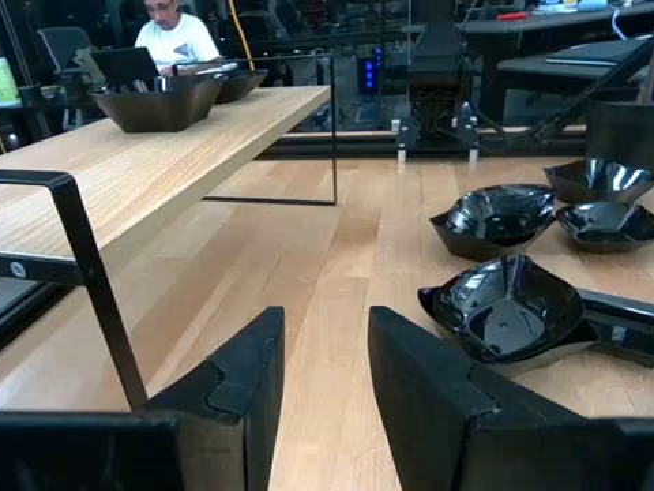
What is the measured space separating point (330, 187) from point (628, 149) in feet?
1.143

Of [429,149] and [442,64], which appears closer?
[442,64]

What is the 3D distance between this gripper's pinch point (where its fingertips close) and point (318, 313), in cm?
25.9

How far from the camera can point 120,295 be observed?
0.405 m

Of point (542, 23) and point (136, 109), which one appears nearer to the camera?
point (136, 109)

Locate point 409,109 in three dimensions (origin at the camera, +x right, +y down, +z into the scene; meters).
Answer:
(0.140, -0.234, 0.779)

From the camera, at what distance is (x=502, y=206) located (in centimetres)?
43.4

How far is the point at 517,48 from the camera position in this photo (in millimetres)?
1162

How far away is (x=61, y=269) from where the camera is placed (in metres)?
0.165

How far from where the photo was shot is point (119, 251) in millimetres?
181

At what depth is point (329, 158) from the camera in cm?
76.2

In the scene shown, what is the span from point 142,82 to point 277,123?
0.129 meters

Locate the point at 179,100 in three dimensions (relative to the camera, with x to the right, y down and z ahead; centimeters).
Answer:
(-12.1, -11.8, 35.1)

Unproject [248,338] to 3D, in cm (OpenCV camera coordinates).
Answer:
(-1.5, 1.8, 8.3)

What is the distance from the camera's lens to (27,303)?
1.256ft

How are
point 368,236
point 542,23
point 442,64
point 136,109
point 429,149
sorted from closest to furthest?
point 136,109 → point 368,236 → point 442,64 → point 429,149 → point 542,23

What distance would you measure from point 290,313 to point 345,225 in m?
0.175

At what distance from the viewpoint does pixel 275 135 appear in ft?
1.158

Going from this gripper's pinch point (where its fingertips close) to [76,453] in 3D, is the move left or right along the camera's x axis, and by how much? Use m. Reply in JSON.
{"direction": "left", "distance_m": 0.021}

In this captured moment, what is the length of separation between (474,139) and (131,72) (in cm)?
50.2

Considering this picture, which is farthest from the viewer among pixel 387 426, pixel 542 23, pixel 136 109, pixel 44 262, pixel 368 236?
pixel 542 23

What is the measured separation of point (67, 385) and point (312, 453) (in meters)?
0.186

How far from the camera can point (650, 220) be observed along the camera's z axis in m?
0.423

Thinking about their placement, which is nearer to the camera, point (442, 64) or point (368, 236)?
point (368, 236)

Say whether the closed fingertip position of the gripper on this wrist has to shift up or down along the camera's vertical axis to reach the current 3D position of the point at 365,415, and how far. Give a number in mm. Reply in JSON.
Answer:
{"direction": "down", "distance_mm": 83}

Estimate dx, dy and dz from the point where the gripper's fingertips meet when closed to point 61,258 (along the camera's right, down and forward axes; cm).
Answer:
(-10.5, -1.5, 5.4)

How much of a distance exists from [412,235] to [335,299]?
145 millimetres
